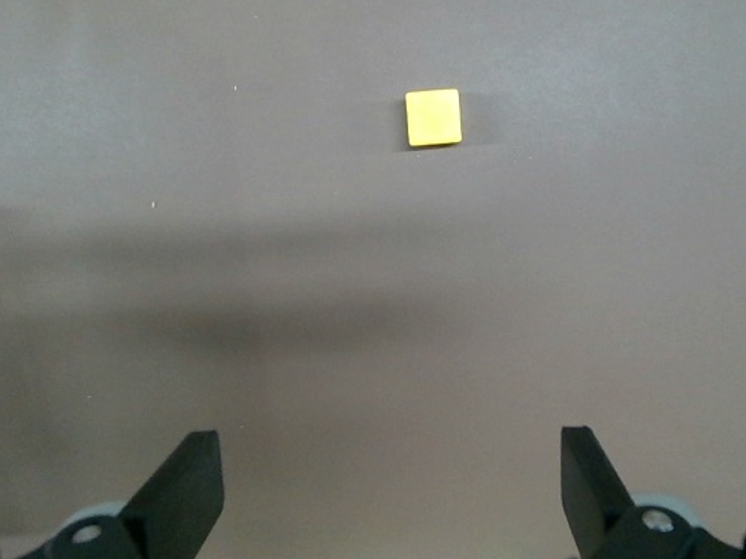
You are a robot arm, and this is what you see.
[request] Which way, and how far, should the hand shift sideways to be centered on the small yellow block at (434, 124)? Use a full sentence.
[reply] The side-to-side move that centers the gripper on the small yellow block at (434, 124) is 0.019 metres to the right.
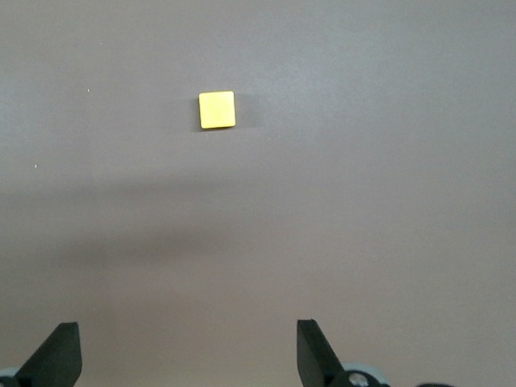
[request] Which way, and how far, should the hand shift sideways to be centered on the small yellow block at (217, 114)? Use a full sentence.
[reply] The side-to-side move that centers the gripper on the small yellow block at (217, 114) is 0.022 metres to the right.
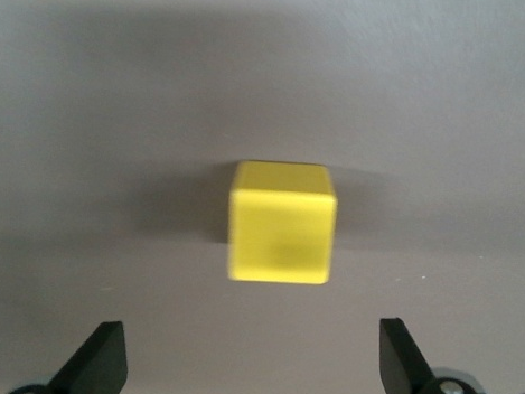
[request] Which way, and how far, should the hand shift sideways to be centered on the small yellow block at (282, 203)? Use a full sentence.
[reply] The side-to-side move that centers the gripper on the small yellow block at (282, 203) is 0.012 metres to the right.
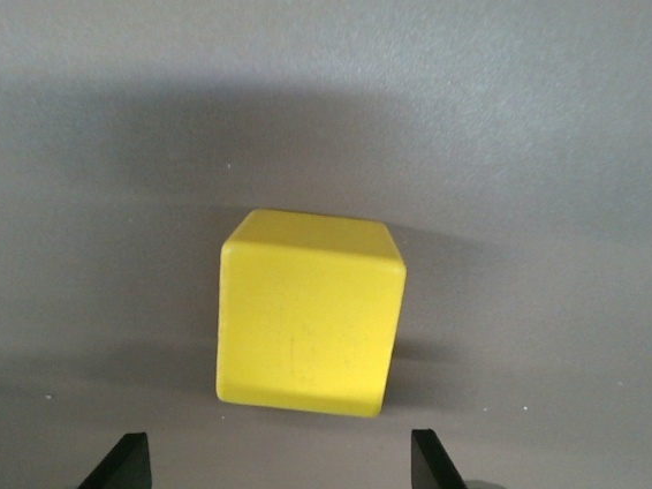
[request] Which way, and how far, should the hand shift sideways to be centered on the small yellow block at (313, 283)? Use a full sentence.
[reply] The side-to-side move that centers the gripper on the small yellow block at (313, 283) is 0.011 metres to the right.
